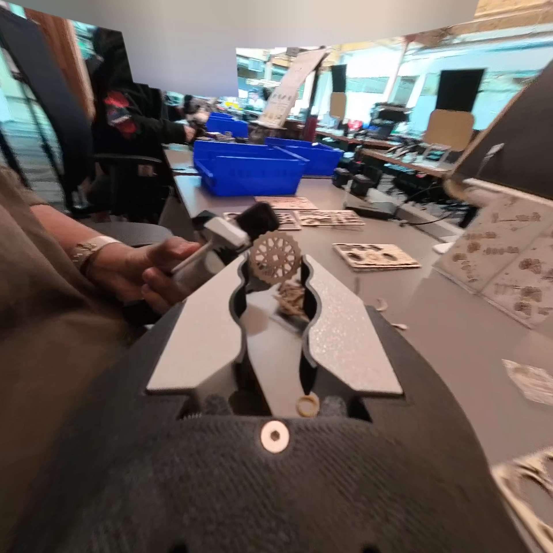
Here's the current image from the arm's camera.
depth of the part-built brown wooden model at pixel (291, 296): 30.8 centimetres
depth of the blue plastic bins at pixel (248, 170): 62.2 centimetres
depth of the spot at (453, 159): 197.5 centimetres
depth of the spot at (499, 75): 472.4 centimetres
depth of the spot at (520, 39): 459.4 centimetres
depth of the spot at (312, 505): 4.1 centimetres
